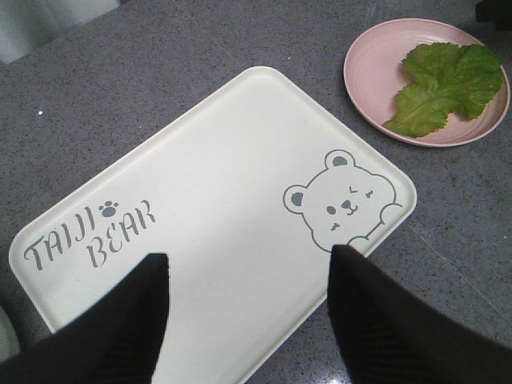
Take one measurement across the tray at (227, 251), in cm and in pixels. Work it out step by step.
True span ≈ 25.9 cm
Edge pixels: (128, 154), (300, 323)
Span in pixels = √((300 − 128)² + (323 − 154)²) = 241 px
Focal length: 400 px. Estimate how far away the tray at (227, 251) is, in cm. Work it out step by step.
Depth = focal length × true span ÷ span in pixels = 400 × 25.9 ÷ 241 = 43.0 cm
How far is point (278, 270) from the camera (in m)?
0.399
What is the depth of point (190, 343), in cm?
37.1
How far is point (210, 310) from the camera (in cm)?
38.4
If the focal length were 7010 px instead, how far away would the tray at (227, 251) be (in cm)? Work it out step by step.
Depth = focal length × true span ÷ span in pixels = 7010 × 25.9 ÷ 241 = 753.4 cm
